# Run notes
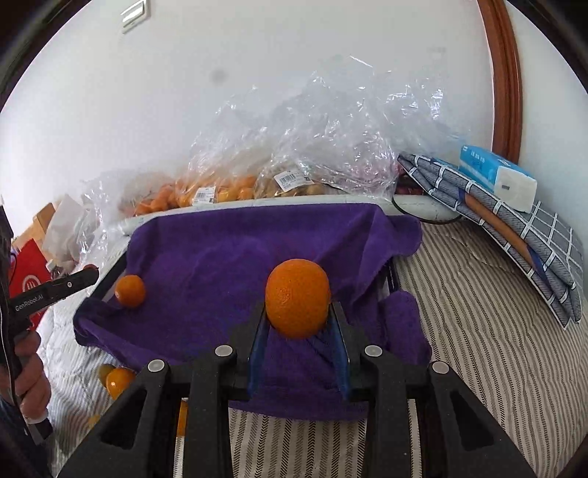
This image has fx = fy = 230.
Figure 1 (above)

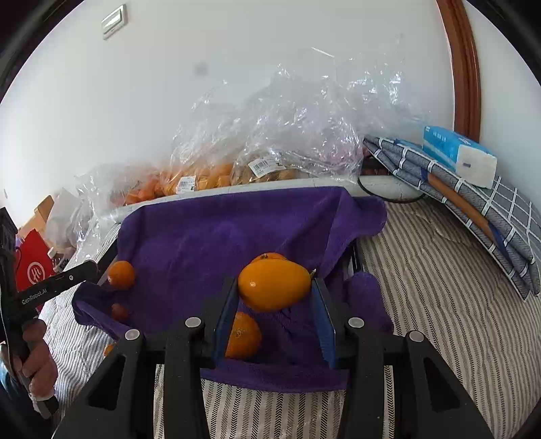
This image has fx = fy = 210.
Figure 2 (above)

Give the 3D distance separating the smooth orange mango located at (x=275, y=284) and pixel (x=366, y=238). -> 6.0 inches
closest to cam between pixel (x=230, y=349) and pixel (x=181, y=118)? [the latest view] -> Pixel (x=230, y=349)
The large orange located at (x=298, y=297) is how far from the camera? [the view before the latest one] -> 4.0 inches
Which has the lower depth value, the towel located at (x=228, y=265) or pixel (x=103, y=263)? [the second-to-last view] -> The towel located at (x=228, y=265)
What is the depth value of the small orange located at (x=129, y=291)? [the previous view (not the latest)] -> 7.7 inches
